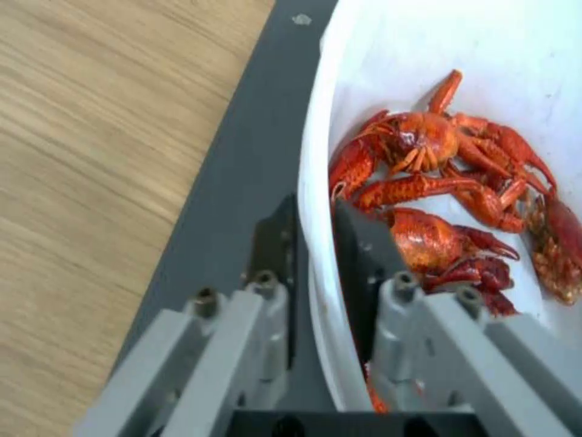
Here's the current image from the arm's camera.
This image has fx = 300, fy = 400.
Estimate depth: the spot at 440,394. (Unit: centimetres)
Its depth is about 7.0 centimeters.

Guess how far the spot at 220,53 is from the lens. (Unit: centimetres)
I'd estimate 20.9 centimeters.

Depth difference? the spot at 113,48 vs. the spot at 239,387. (Unit: centimetres)
13.1 centimeters behind.

How far does the camera sit from the spot at 33,229 in centimetres?
Roughly 15.8 centimeters.

Compute the norm of the vector from the spot at 51,409 to the spot at 47,351. (Unit: centimetres)
Around 2.1 centimeters.

Where along the depth axis is the spot at 51,409, counting from the camera in centimetres?
The depth is 13.9 centimeters.

